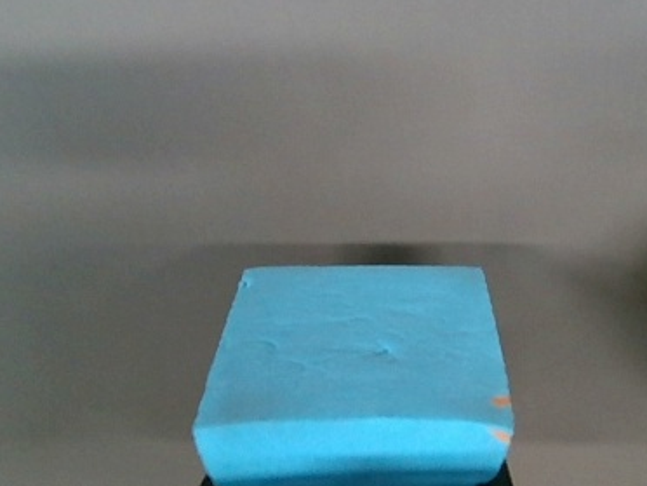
Relative to the camera, the blue block at <352, 403> sits at a depth of 127 millimeters.
How much farther the surface at <414, 244> is than the surface at <291, 418> from the camera: 86 millimeters.
When the surface at <193, 356> and the surface at <567, 277> are compared by camera distance, the farther is the surface at <193, 356>.
The distance from the camera to the surface at <320, 302> is 163 millimeters.
By my estimate, the surface at <545, 251> is 204 millimeters from the camera.
